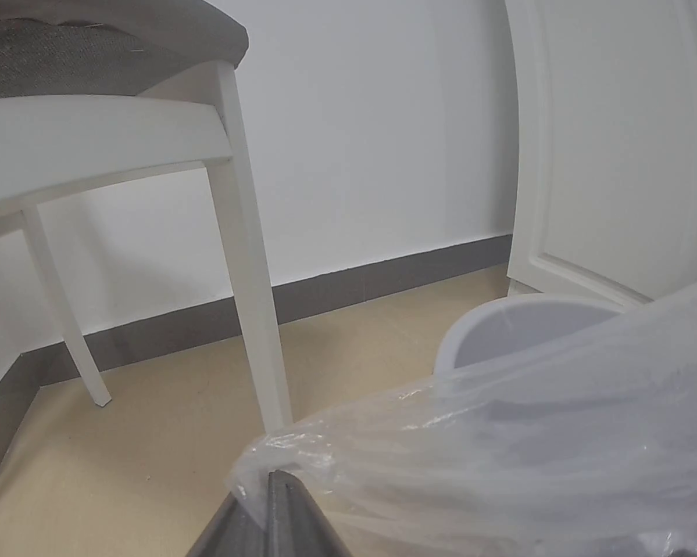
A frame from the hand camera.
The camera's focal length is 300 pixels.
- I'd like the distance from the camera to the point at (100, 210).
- roughly 16.3 inches
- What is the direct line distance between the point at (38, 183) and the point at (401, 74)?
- roughly 29.1 inches
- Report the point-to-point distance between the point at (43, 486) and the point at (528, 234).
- roughly 37.4 inches
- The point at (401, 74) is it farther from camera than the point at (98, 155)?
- yes
